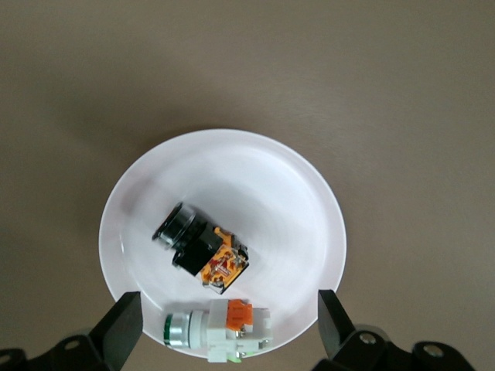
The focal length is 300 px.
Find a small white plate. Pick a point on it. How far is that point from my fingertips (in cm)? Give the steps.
Where the fingertips would meet: at (229, 295), depth ≈ 16.4 cm
Small white plate: at (257, 188), depth ≈ 22.9 cm
Ahead = object depth - fingertip depth = 22.9 - 16.4 = 6.5 cm
Right of the fingertips ≈ 1.7 cm
Down from the fingertips ≈ -5.8 cm
Total distance = sqrt(ahead^2 + right^2 + down^2) = sqrt(6.5^2 + 1.7^2 + (-5.8)^2) = 8.9 cm
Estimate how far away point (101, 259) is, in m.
0.221
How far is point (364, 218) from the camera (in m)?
0.238
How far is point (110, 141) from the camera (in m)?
0.223
